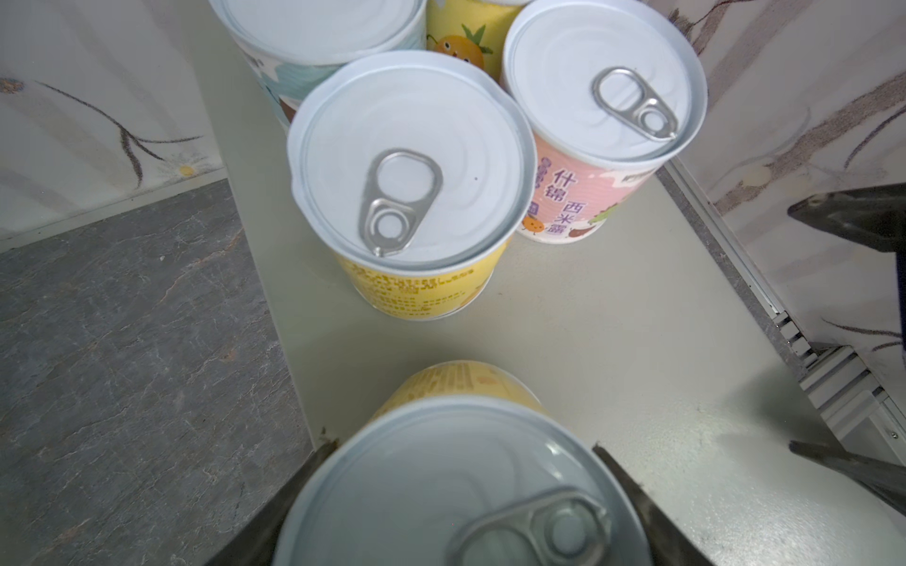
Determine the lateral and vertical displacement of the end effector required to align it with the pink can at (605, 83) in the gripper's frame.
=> Right: 5.3 centimeters / up: 9.6 centimeters.
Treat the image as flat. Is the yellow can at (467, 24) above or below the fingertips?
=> Above.
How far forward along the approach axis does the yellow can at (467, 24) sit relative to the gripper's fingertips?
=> 9.8 centimeters.
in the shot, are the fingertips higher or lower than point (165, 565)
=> Higher.
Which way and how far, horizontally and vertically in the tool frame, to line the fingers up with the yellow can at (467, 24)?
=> Right: 0.4 centimeters / up: 11.7 centimeters.
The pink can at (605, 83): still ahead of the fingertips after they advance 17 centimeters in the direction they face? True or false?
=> False.
